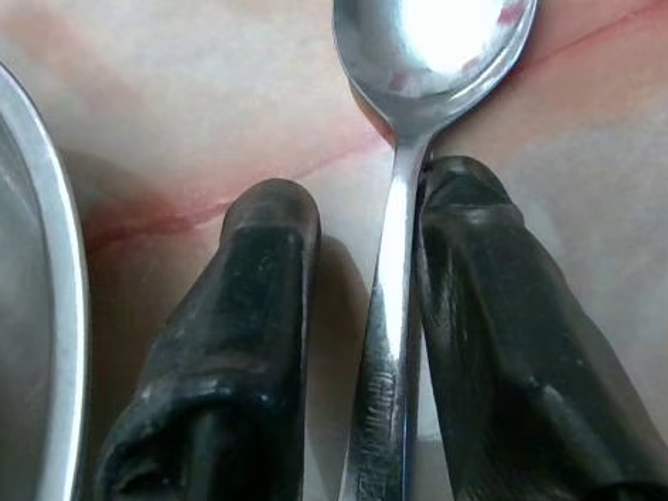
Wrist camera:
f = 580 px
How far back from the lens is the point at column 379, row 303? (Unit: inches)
3.9 inches.
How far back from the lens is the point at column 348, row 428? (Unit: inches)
3.7 inches.
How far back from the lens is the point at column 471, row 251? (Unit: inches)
3.0 inches.
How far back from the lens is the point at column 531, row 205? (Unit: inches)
3.9 inches.
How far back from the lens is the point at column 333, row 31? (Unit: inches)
4.7 inches.
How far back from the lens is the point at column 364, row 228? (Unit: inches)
4.1 inches.
